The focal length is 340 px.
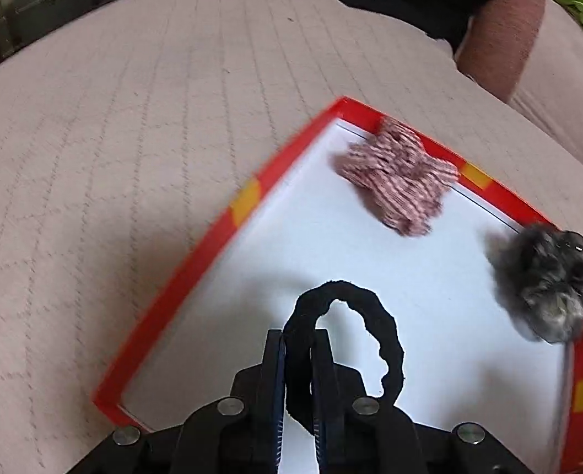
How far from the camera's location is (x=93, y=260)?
0.560 ft

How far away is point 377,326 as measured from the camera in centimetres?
12.6

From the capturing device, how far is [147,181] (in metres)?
0.209

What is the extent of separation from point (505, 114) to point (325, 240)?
1.264 ft

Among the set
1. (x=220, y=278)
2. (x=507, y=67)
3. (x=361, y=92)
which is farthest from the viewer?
(x=507, y=67)

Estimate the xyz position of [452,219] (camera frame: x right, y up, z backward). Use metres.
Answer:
(0.118, 0.014, -0.230)

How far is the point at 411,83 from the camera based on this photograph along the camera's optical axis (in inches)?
14.13

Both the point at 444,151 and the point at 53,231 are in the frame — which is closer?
the point at 53,231

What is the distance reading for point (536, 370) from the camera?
0.575 feet

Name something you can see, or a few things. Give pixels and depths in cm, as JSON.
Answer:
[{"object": "grey furry scrunchie", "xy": [546, 278], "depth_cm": 17.6}, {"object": "red-and-white striped scrunchie", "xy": [398, 182], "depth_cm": 20.2}, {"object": "black scrunchie", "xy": [373, 319], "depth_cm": 12.7}, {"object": "red-rimmed white tray", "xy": [191, 264], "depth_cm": 15.4}]

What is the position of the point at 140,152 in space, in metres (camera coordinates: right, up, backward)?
(-0.109, 0.061, -0.223)

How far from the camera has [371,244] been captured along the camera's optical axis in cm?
20.3

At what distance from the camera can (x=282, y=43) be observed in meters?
0.353

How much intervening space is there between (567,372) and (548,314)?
6.5cm

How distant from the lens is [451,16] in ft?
1.470

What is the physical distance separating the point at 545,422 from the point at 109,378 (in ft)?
0.855

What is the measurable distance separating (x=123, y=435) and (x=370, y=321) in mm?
97

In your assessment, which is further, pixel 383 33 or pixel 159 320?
pixel 383 33
